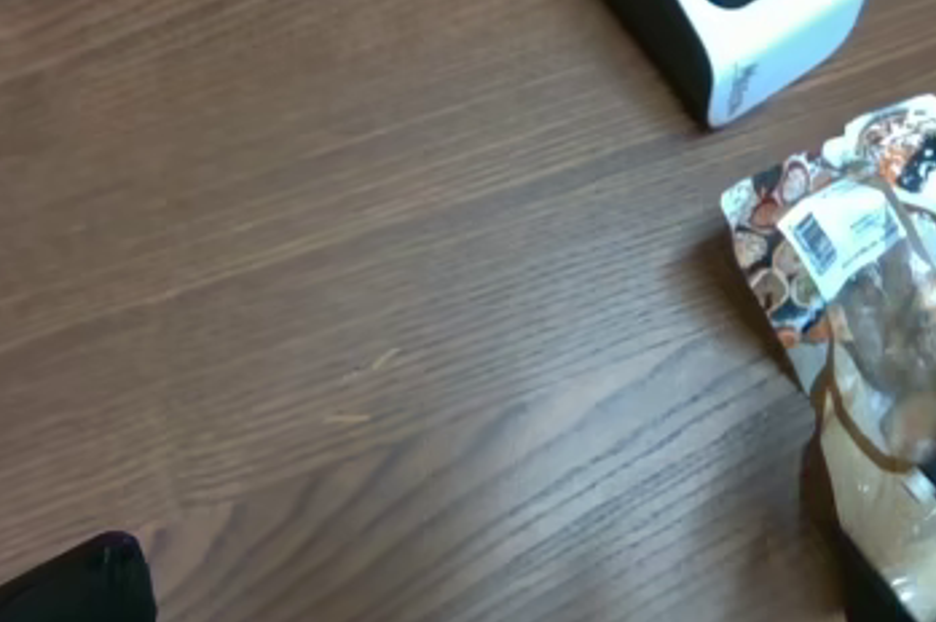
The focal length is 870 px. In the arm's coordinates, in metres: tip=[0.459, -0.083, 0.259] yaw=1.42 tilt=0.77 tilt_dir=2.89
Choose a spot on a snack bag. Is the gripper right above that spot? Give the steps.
Snack bag: at (867, 247)
Where the gripper would land: (531, 562)
Gap right in the image ≈ 0.134 m
Gap up in the image ≈ 0.124 m
Image right, in the arm's axes = (cos(yaw), sin(yaw)) = (cos(1.42), sin(1.42)) = (0.150, 0.989)
Image up, in the arm's axes = (-sin(yaw), cos(yaw)) = (-0.989, 0.150)
Move = gap right × image right + gap up × image up = 0.134 × (0.150, 0.989) + 0.124 × (-0.989, 0.150) = (-0.103, 0.151) m
New position = tip + move = (0.459, -0.083) + (-0.103, 0.151) = (0.356, 0.068) m
Distance to move = √((-0.103)² + 0.151²) = 0.183 m
Lined up (within 0.02 m)? 0.183 ≥ 0.02, so no
